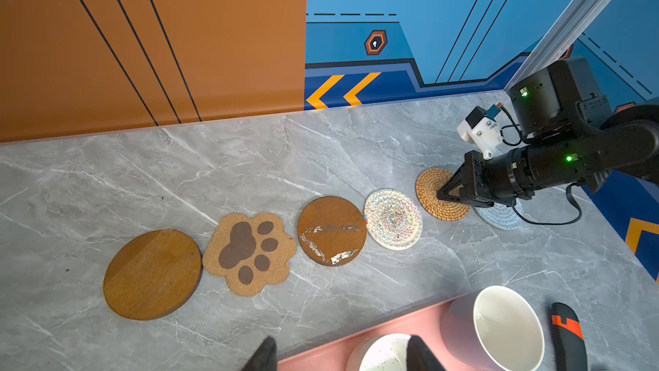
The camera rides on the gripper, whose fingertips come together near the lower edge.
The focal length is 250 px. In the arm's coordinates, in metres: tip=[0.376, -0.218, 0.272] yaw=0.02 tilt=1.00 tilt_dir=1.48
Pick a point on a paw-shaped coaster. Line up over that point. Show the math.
Paw-shaped coaster: at (250, 250)
Where the gripper would land: (305, 360)
Error right in the image ~ -0.087 m
Error up in the image ~ 0.130 m
Image right, in the arm's axes = (cos(yaw), sin(yaw)) = (cos(0.02), sin(0.02)) = (1.000, 0.020)
Image up, in the arm's axes = (-sin(yaw), cos(yaw)) = (-0.020, 1.000)
Move = error right * image right + error up * image up = -0.087 * (1.000, 0.020) + 0.130 * (-0.020, 1.000) = (-0.090, 0.128) m
Target = tip + move = (0.376, -0.218) + (-0.090, 0.128) = (0.286, -0.090) m
Distance to move = sqrt((-0.090)**2 + 0.128**2) = 0.156 m
Lined up before the move (within 0.02 m)? 0.156 >= 0.02, so no
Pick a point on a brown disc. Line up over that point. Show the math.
Brown disc: at (155, 270)
Where the gripper would land: (305, 360)
Error right in the image ~ -0.200 m
Error up in the image ~ 0.096 m
Image right, in the arm's axes = (cos(yaw), sin(yaw)) = (cos(0.02), sin(0.02)) = (1.000, 0.020)
Image up, in the arm's axes = (-sin(yaw), cos(yaw)) = (-0.020, 1.000)
Move = error right * image right + error up * image up = -0.200 * (1.000, 0.020) + 0.096 * (-0.020, 1.000) = (-0.202, 0.092) m
Target = tip + move = (0.376, -0.218) + (-0.202, 0.092) = (0.174, -0.126) m
Distance to move = sqrt((-0.202)**2 + 0.092**2) = 0.222 m
Lined up before the move (within 0.02 m)? 0.222 >= 0.02, so no
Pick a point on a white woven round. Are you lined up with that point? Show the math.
White woven round: at (392, 215)
Where the gripper would land: (305, 360)
Error right in the image ~ 0.132 m
Error up in the image ~ 0.200 m
Image right, in the arm's axes = (cos(yaw), sin(yaw)) = (cos(0.02), sin(0.02)) = (1.000, 0.020)
Image up, in the arm's axes = (-sin(yaw), cos(yaw)) = (-0.020, 1.000)
Move = error right * image right + error up * image up = 0.132 * (1.000, 0.020) + 0.200 * (-0.020, 1.000) = (0.128, 0.203) m
Target = tip + move = (0.376, -0.218) + (0.128, 0.203) = (0.504, -0.015) m
Distance to move = sqrt(0.128**2 + 0.203**2) = 0.240 m
Lined up (within 0.02 m)? 0.240 >= 0.02, so no
